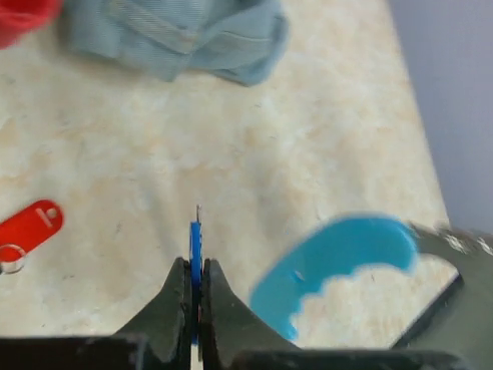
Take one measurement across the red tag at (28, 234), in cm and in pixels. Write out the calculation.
Real span ≈ 2.2 cm
Endpoints: (14, 215), (36, 246)
Apparent span = √((36 - 14)² + (246 - 215)²) = 38 px
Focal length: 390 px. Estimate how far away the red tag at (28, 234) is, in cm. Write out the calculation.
Depth = focal length × real span / apparent span = 390 × 2.2 / 38 = 22.6 cm
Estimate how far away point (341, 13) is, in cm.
51.7
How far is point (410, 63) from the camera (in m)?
0.68
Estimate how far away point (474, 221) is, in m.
0.67
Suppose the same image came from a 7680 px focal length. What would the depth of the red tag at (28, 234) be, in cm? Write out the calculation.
Depth = focal length × real span / apparent span = 7680 × 2.2 / 38 = 444.6 cm
